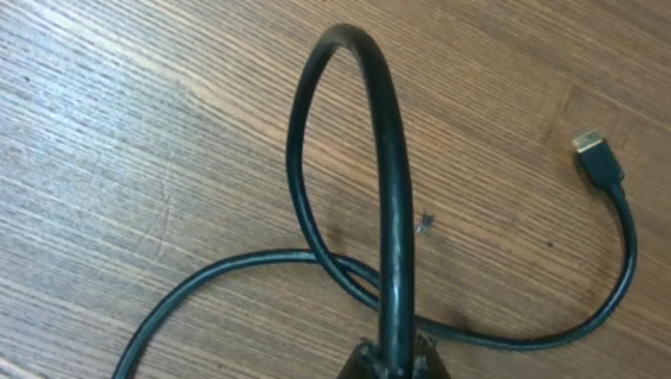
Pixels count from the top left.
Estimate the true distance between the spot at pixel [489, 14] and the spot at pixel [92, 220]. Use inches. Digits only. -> 8.1
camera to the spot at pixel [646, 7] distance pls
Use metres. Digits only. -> 0.276
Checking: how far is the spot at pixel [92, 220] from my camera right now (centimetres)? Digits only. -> 23.8
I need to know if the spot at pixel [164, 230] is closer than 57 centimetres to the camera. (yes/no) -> Yes
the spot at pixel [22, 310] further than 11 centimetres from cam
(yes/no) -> Yes
